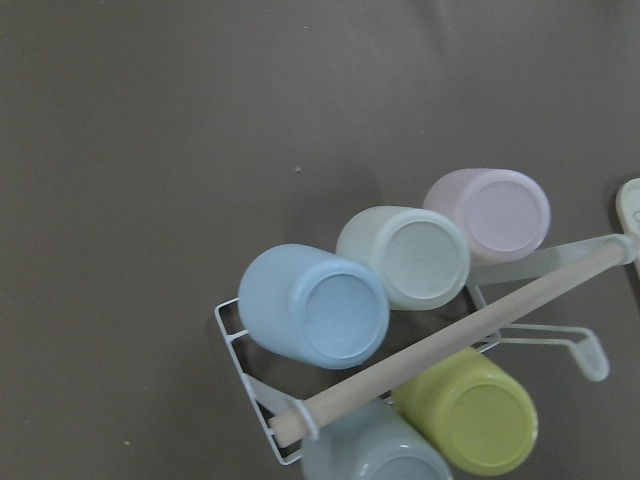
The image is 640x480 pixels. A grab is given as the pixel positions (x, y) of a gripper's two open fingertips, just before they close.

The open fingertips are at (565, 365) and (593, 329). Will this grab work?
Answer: Yes

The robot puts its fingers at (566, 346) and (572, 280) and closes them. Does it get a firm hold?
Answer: No

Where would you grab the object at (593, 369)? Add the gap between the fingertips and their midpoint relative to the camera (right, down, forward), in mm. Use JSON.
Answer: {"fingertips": [[560, 363], [592, 324]], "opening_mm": 60, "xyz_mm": [259, 102, 469]}

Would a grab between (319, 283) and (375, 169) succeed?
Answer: No

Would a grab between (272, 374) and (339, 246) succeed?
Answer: Yes

